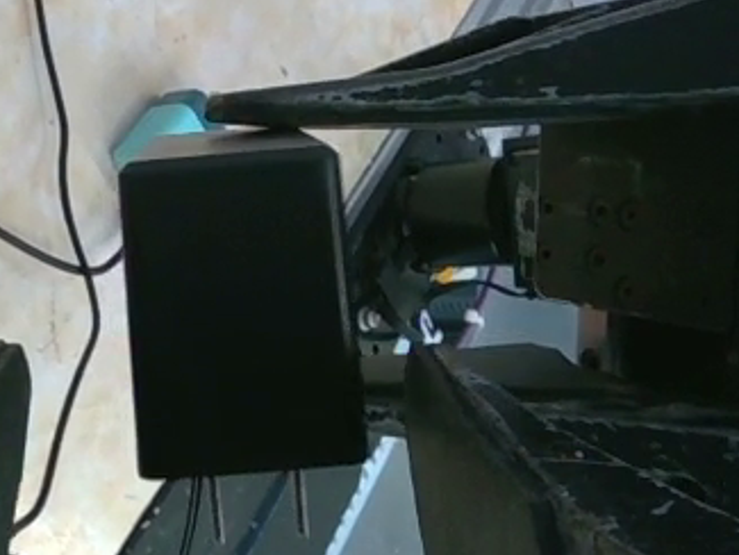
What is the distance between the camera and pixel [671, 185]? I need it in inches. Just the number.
7.5

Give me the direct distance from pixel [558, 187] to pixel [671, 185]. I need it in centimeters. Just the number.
3.0

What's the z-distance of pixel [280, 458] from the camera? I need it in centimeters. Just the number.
13.5

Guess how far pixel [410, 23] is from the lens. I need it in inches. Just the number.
24.2

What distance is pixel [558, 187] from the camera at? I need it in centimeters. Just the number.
21.6

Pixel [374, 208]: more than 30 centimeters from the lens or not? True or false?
True

